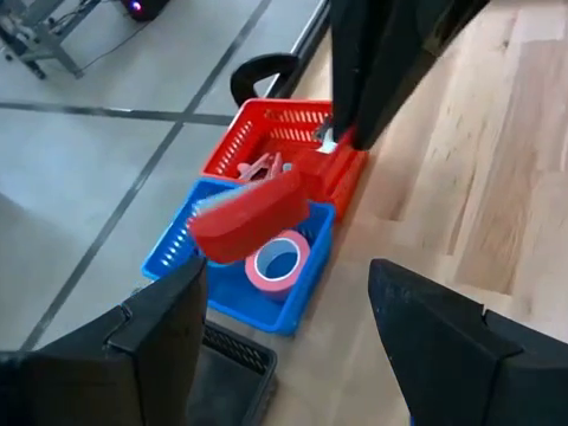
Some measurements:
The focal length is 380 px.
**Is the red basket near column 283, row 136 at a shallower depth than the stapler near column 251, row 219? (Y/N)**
N

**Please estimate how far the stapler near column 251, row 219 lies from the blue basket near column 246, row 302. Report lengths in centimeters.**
25.0

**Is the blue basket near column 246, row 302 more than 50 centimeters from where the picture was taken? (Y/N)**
N

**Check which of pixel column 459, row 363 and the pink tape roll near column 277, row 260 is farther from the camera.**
pink tape roll near column 277, row 260

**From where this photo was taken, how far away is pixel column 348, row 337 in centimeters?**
30.8

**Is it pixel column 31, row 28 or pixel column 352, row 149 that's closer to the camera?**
pixel column 352, row 149

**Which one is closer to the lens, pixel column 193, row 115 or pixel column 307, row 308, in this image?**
pixel column 307, row 308

